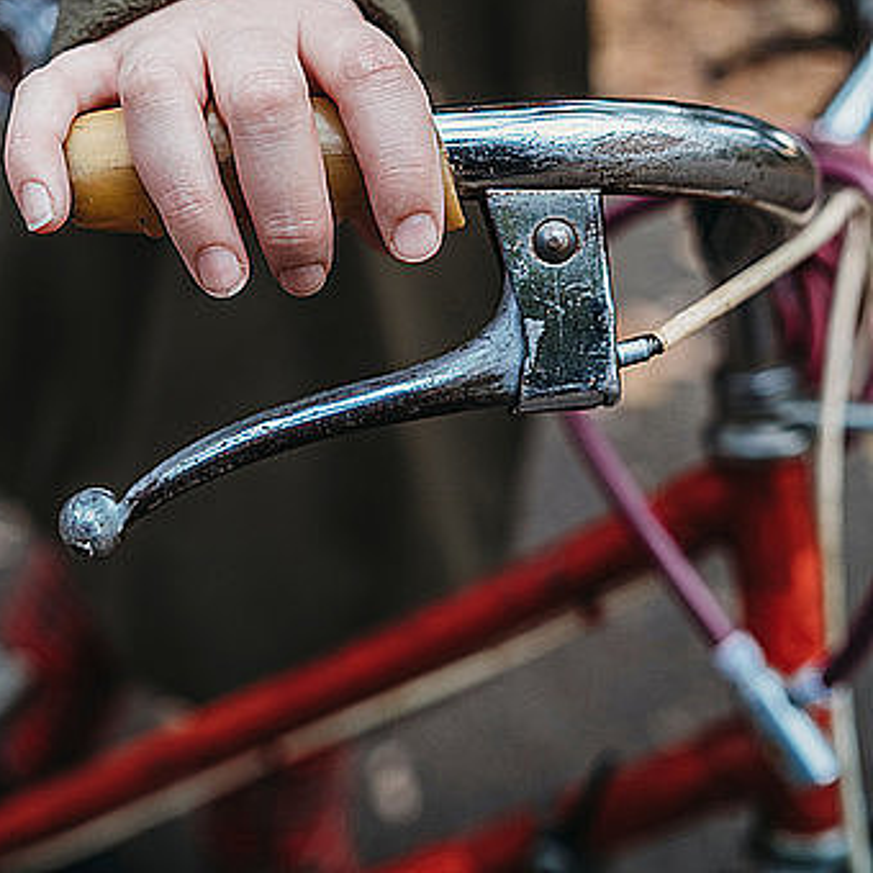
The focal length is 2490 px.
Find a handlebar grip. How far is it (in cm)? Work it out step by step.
Pixel: (137, 211)
Endpoints: (70, 170), (450, 175)
Size in the image = √((450 - 70)² + (175 - 170)²) = 380 px
Real size ≈ 9.0 cm
Distance from the camera = focal length · real size / size in the image = 2490 · 9.0 / 380 = 59.0 cm
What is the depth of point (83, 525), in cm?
57.2
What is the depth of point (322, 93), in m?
0.601
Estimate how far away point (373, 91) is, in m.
0.584
